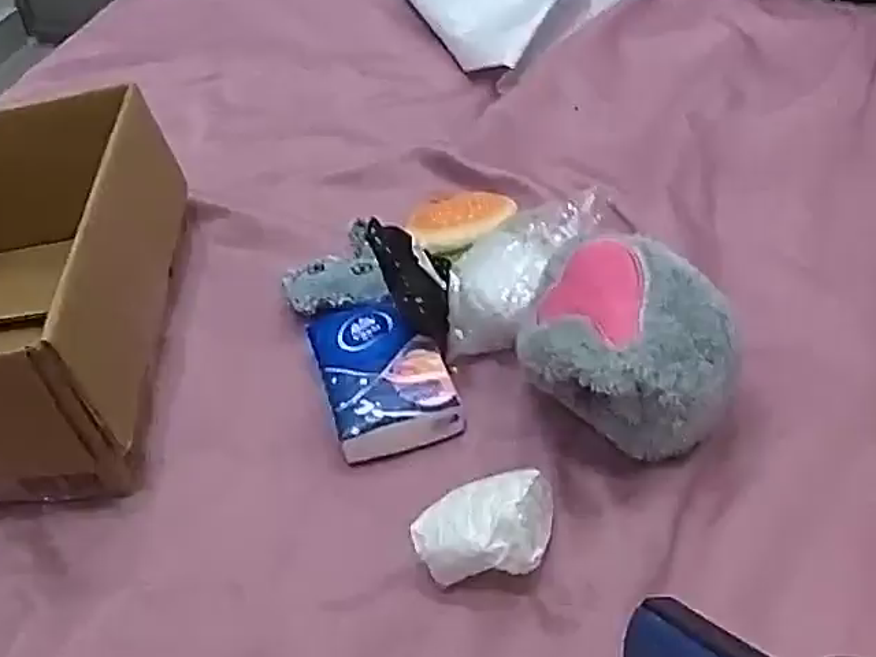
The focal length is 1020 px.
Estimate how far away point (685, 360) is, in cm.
33.1
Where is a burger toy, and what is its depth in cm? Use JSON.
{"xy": [461, 218], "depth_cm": 46.2}
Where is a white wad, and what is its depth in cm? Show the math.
Location: (486, 526)
Opposite edges: (410, 541), (553, 517)
Apparent size = √((553 − 410)² + (541 − 517)²) = 145 px
True size ≈ 5.0 cm
Distance from the camera = focal length × true size / apparent size = 1020 × 5.0 / 145 = 35.2 cm
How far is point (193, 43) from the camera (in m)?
0.708
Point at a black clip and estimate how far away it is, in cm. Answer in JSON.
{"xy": [407, 277], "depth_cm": 41.2}
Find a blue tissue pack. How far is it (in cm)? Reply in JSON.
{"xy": [383, 386], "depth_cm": 41.1}
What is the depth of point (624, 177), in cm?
50.5
